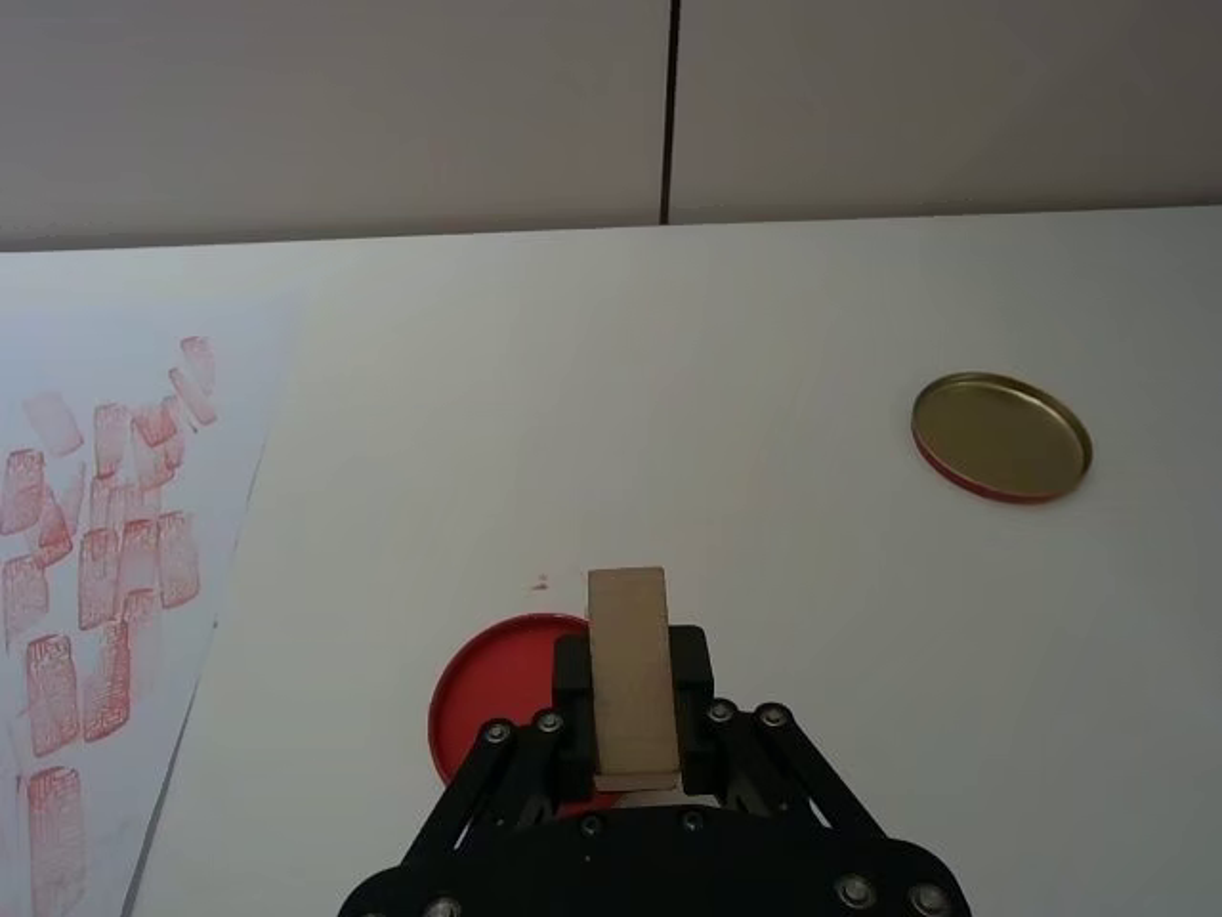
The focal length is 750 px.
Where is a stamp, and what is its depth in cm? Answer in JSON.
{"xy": [631, 673], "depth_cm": 16.2}
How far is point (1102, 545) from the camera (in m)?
0.255
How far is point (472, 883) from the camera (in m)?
0.102
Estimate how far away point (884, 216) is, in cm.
38.3
